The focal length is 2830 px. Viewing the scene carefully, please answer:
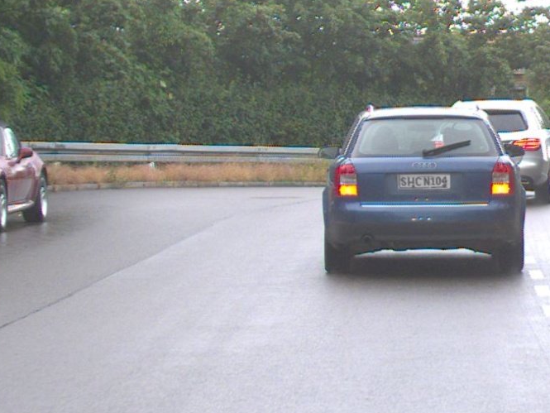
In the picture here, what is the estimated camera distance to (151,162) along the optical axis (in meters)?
55.7

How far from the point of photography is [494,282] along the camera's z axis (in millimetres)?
23410

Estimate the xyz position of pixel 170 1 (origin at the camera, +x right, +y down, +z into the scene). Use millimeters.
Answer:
(-2163, -4224, 59035)

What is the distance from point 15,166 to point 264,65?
27.0 m

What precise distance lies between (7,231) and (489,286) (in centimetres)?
1064

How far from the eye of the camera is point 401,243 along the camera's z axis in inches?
923

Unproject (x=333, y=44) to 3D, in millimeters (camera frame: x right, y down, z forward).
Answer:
(1268, -3492, 61568)

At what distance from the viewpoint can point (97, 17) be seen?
54471 millimetres

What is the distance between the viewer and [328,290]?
22510mm

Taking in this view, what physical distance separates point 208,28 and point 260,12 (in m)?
2.20

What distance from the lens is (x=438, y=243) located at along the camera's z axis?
23.2 meters

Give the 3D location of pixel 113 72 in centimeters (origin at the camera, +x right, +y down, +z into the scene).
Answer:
(-314, -259, 5543)

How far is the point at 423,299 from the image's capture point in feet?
70.6

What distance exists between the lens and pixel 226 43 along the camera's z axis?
2243 inches

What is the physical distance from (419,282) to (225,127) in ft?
112

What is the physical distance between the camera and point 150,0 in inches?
2169

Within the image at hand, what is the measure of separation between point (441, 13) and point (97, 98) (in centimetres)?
967
